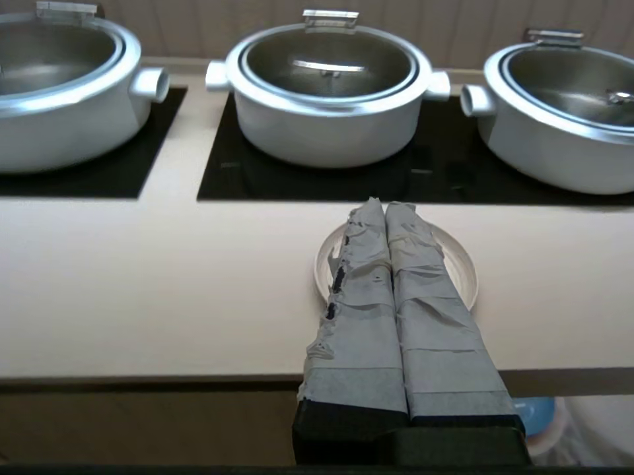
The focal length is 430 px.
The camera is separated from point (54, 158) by 0.66 m.
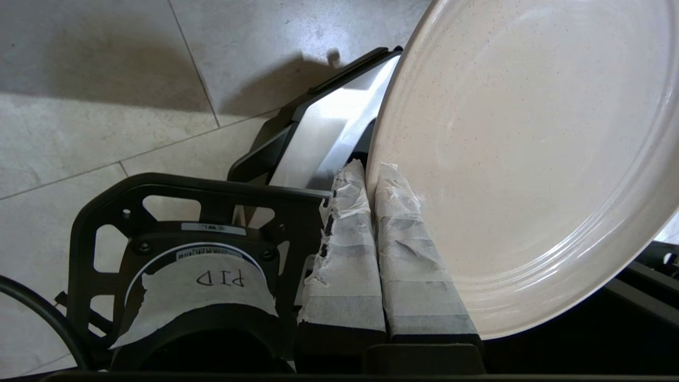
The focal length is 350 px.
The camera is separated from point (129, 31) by 0.55 m.
